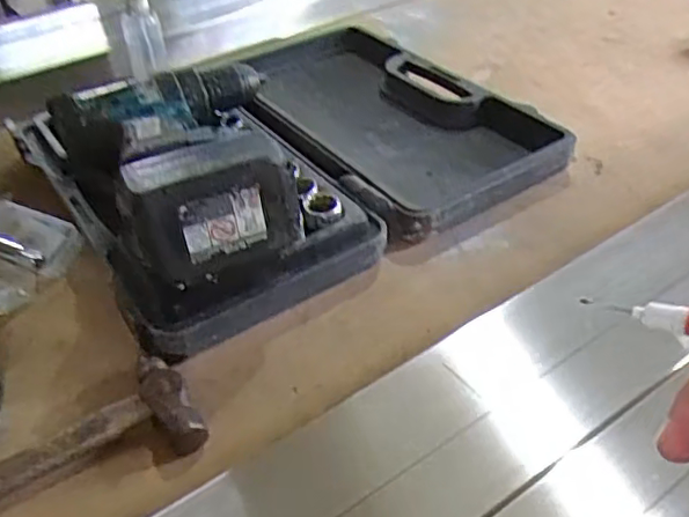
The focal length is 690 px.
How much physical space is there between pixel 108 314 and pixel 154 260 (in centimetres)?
9.3

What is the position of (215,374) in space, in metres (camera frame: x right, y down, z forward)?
(-0.089, 0.080, 0.473)

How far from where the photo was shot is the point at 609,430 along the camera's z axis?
1.217ft

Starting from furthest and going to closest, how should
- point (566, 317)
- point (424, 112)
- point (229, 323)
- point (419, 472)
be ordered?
point (424, 112) → point (229, 323) → point (566, 317) → point (419, 472)

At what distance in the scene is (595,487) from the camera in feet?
1.130

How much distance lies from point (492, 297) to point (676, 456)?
268 millimetres

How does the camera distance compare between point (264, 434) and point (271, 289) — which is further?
point (271, 289)

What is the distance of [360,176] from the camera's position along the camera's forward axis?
58.4 cm

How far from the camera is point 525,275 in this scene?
542 mm

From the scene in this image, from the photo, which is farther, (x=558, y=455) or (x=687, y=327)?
(x=558, y=455)

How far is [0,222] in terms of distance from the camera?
590 millimetres

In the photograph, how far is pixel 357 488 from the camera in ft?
1.141

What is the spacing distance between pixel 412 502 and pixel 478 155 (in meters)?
0.393

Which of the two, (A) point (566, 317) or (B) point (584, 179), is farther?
(B) point (584, 179)

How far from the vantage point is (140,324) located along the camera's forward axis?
0.461m

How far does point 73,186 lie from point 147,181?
0.201m

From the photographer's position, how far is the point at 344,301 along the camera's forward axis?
51.8cm

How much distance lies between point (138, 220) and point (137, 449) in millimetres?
143

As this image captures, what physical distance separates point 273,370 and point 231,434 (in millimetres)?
58

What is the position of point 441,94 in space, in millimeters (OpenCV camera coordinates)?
(102, -172, 718)

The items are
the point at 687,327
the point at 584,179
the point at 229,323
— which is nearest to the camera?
the point at 687,327

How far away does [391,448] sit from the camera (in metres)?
0.367

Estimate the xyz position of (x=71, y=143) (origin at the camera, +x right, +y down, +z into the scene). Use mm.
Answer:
(-236, -99, 589)
